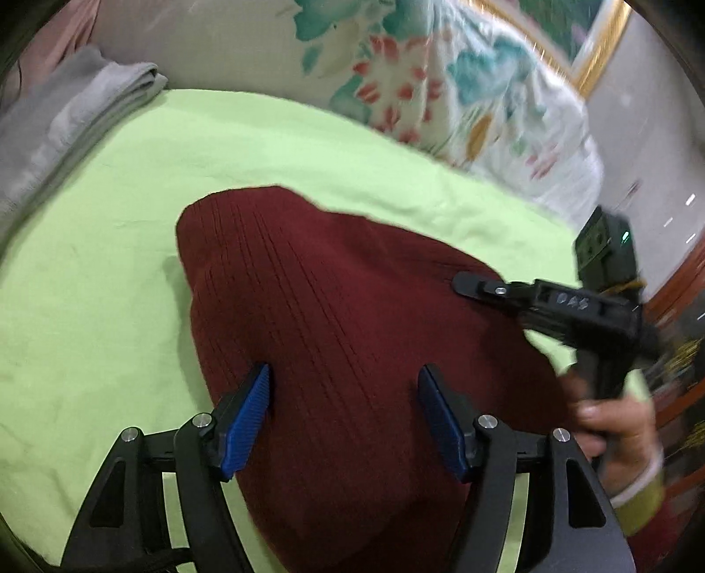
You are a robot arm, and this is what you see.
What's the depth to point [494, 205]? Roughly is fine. Depth: 46 centimetres.
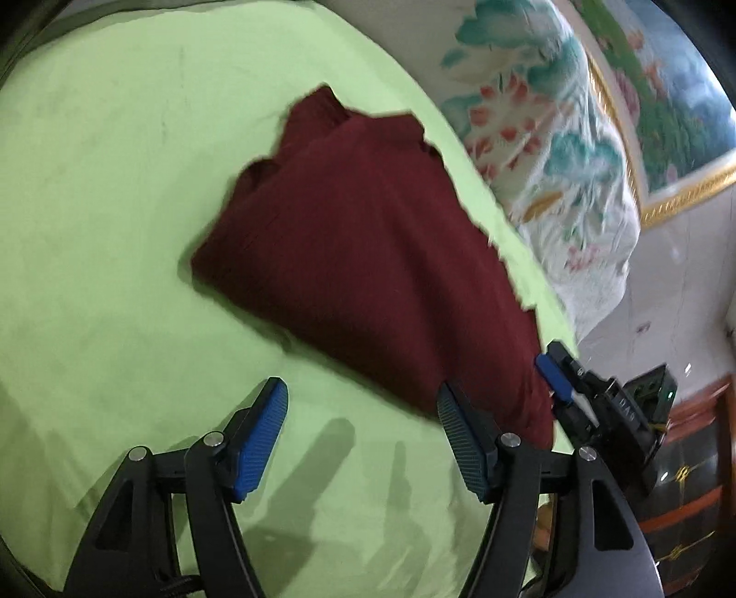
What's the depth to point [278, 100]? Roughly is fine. Depth: 15 centimetres.
